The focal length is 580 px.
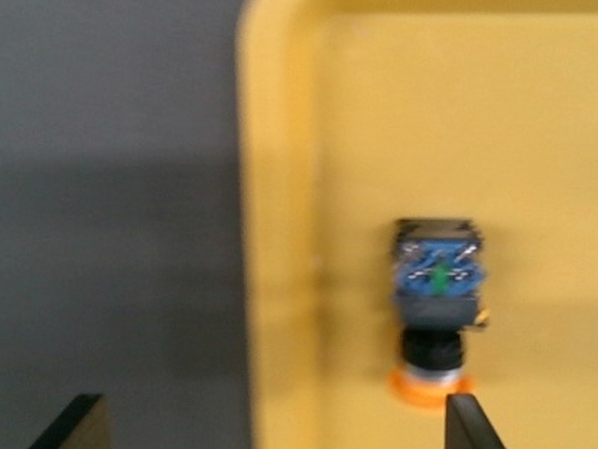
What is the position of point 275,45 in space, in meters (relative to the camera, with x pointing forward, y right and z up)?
(0.206, -0.008, 0.065)

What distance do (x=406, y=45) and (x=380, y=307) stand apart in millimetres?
118

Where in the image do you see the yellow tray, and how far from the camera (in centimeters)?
[597, 121], 23.3 centimeters

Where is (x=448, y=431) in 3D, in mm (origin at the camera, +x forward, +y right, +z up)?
(145, 37, -52)

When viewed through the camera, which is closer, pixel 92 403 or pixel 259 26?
pixel 92 403

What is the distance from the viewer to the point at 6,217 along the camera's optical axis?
276 millimetres

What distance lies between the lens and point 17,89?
10.05 inches

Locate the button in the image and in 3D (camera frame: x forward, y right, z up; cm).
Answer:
[436, 312], at (23.0, 5.5, -3.5)

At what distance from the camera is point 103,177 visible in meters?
0.27

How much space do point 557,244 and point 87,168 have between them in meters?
0.21

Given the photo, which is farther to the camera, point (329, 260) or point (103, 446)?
point (329, 260)

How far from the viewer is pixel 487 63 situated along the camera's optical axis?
0.23m

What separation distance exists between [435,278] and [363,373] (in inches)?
3.07

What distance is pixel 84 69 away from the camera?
249 millimetres

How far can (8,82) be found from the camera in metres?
0.26

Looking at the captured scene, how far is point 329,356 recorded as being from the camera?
11.02 inches

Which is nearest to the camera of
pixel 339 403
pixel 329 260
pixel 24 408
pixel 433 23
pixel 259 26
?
pixel 259 26

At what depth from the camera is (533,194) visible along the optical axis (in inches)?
9.66

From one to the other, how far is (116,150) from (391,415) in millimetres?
184
